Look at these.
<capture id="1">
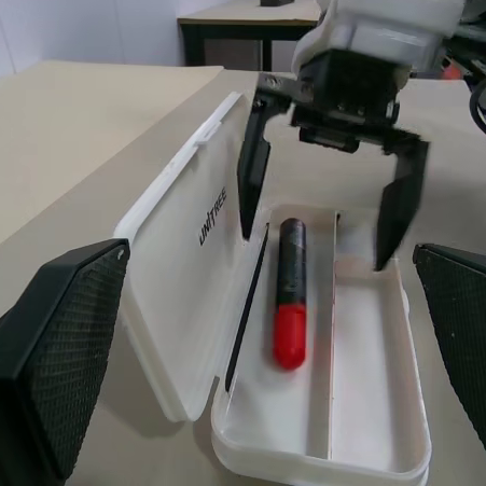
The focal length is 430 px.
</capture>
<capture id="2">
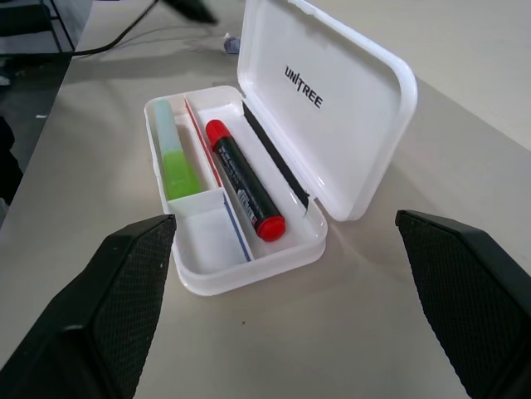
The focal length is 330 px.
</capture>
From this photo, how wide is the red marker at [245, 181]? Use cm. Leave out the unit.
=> 1.5
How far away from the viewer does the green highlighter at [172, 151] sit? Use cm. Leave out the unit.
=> 20.6
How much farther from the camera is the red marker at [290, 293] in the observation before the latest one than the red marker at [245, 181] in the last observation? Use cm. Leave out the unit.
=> 5.2
